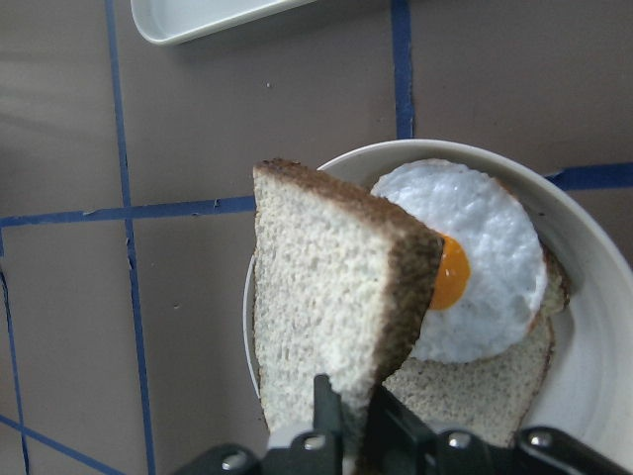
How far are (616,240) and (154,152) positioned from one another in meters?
0.291

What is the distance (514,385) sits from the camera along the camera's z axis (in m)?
0.194

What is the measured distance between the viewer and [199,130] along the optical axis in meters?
0.309

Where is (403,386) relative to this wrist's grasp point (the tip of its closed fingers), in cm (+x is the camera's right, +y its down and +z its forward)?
(2.8, 1.2, 5.8)

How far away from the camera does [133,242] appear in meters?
0.361

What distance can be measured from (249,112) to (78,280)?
243 mm

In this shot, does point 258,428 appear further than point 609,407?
Yes

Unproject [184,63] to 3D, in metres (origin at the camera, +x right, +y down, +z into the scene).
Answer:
(-0.090, -0.119, 0.311)

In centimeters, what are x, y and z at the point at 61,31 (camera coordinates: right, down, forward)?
(-21.8, -17.7, 38.9)

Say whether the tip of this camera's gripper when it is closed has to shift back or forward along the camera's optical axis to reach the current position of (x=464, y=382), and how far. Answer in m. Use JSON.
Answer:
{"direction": "forward", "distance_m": 0.044}

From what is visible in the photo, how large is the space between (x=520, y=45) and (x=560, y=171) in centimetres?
5.7

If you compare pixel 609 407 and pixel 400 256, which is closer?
pixel 400 256

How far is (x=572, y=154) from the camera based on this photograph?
0.191m

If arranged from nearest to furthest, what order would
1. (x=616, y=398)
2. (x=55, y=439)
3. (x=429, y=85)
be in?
(x=616, y=398) < (x=429, y=85) < (x=55, y=439)

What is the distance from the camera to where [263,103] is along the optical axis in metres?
0.276

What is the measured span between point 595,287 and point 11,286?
1.748 ft

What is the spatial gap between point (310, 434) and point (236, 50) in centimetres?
24.2

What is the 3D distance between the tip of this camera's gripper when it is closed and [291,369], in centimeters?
2.6

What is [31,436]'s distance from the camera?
490 millimetres

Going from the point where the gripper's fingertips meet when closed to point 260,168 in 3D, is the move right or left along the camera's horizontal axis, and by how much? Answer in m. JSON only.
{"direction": "left", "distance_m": 0.037}

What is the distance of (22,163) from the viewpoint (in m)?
0.451

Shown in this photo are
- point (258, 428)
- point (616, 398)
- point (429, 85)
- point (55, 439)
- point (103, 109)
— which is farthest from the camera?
point (55, 439)

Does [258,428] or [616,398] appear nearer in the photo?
[616,398]

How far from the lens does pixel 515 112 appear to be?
20.1cm

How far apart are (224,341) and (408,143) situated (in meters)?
0.189

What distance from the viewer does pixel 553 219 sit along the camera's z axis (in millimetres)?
194

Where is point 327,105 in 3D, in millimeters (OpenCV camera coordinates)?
(6, -73, 252)
